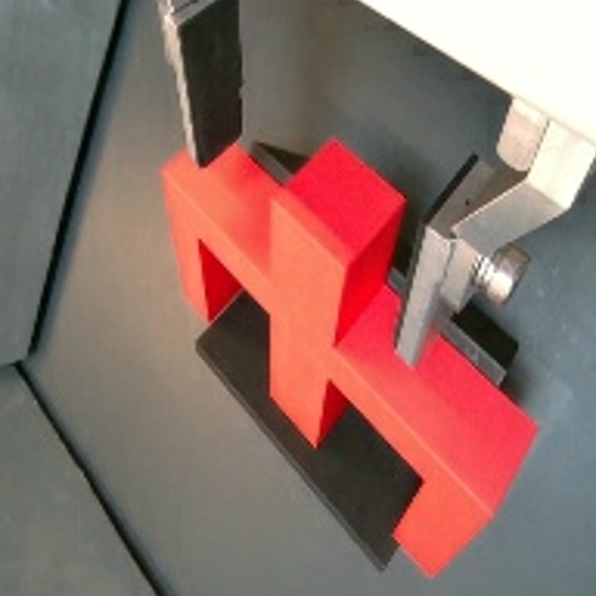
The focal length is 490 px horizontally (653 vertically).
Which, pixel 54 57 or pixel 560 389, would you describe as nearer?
pixel 560 389

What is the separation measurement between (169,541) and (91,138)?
0.21m

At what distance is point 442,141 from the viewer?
0.22 m

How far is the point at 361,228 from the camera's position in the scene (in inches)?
5.81

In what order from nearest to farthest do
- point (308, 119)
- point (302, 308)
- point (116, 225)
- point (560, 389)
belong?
point (302, 308)
point (560, 389)
point (308, 119)
point (116, 225)

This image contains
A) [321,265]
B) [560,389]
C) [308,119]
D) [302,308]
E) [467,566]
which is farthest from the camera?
[308,119]

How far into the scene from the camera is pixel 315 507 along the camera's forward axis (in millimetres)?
259

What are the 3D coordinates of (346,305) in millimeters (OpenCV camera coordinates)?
(15, 2, 157)

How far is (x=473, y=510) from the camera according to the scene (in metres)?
0.15

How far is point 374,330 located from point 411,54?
0.11m

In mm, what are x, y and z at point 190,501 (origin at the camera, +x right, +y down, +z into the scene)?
(-68, 98, 303)

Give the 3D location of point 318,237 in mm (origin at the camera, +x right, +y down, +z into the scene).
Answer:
(6, -13, 145)

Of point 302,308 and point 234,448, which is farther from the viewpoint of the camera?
point 234,448

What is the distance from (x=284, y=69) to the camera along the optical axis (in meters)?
0.25

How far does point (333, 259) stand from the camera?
142mm

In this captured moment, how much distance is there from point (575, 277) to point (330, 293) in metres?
0.11

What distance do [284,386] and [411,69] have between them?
12.1 centimetres

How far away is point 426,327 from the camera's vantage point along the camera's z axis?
0.13 m

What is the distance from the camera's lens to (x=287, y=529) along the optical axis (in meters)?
0.27

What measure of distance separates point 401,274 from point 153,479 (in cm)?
21.6

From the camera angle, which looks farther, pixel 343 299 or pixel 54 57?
pixel 54 57

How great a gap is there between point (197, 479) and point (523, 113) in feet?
0.83

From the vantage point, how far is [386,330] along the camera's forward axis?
0.17 meters
